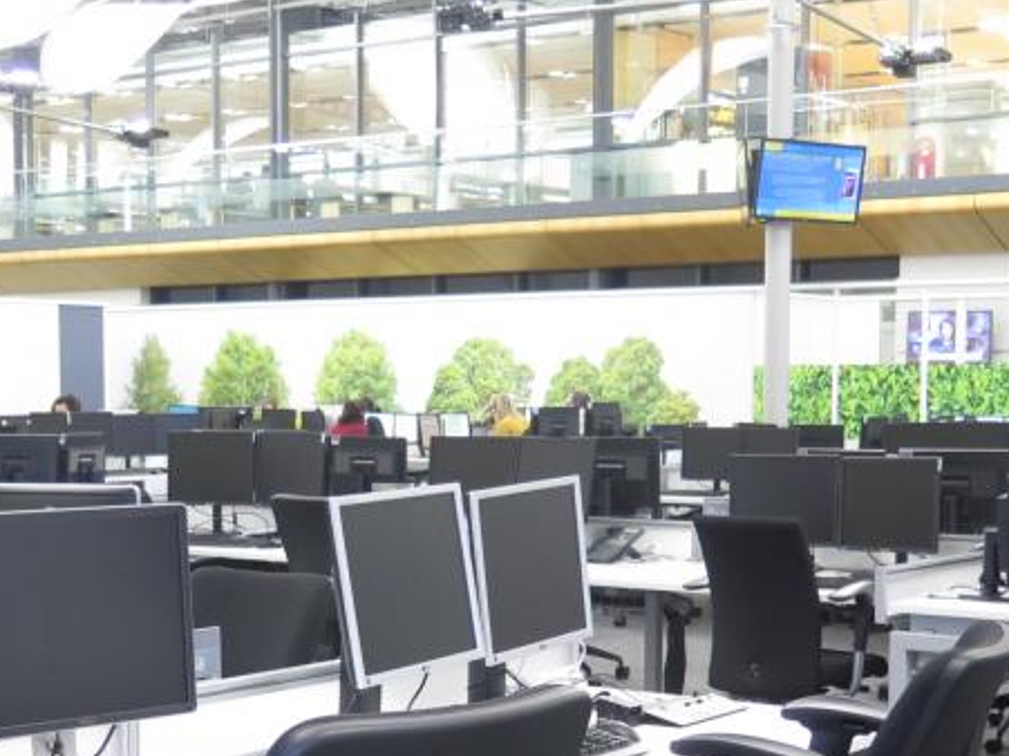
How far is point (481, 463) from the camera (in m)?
8.441
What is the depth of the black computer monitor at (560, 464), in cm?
821.5
